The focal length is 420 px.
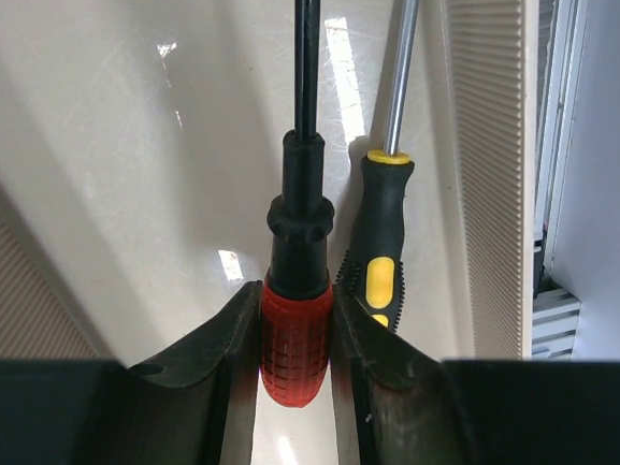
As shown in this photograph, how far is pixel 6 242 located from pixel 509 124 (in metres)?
0.162

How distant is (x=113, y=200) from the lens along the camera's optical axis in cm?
14.6

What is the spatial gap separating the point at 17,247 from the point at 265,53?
0.107 m

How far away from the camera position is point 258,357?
12.1 centimetres

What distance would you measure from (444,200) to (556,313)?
1.312ft

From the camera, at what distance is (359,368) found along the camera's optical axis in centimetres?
7.4

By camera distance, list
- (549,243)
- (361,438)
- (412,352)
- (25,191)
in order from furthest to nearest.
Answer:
(549,243) → (25,191) → (412,352) → (361,438)

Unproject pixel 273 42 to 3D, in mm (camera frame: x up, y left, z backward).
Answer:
(59, 11, -132)

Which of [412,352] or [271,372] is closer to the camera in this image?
[412,352]

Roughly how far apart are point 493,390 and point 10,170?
0.157 metres

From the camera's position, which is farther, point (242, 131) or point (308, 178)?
point (242, 131)

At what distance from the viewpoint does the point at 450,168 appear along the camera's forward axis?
0.156m

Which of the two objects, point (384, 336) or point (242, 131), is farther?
point (242, 131)

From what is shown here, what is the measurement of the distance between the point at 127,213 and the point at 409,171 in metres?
0.100

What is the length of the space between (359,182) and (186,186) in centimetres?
6.2

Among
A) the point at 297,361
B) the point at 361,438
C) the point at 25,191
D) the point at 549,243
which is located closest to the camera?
the point at 361,438

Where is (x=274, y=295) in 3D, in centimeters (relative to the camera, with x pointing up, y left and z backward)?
(-1.7, 1.0, -11.4)

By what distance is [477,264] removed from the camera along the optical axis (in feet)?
0.547

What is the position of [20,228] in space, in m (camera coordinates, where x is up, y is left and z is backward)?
(0.002, 0.101, -0.144)

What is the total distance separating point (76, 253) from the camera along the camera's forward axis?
153mm

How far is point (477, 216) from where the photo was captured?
0.154m

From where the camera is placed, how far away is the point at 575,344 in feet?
1.641

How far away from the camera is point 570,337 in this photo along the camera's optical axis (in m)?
0.496
